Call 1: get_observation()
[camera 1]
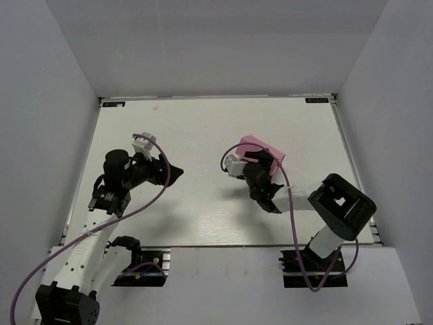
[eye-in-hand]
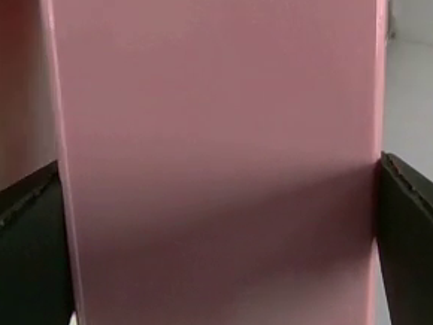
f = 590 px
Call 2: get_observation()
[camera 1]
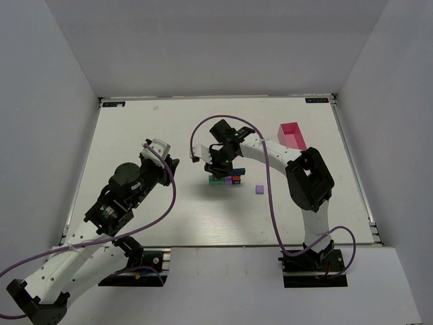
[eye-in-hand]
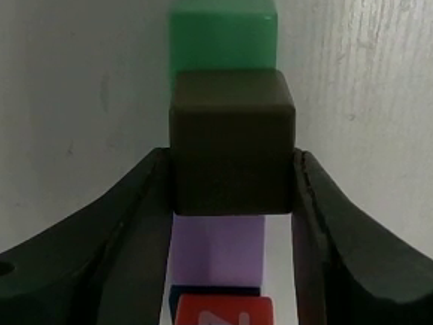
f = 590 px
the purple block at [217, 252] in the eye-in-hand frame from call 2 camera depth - 18.5 cm
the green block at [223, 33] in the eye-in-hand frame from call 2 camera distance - 15.3 cm
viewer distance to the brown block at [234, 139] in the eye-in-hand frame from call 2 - 14.0 cm
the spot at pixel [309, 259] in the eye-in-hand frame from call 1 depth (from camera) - 13.3 cm
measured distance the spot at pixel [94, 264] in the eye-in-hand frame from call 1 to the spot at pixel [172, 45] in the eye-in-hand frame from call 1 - 4.9 cm
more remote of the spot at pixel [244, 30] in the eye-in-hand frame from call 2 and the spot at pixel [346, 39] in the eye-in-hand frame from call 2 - the spot at pixel [346, 39] in the eye-in-hand frame from call 2
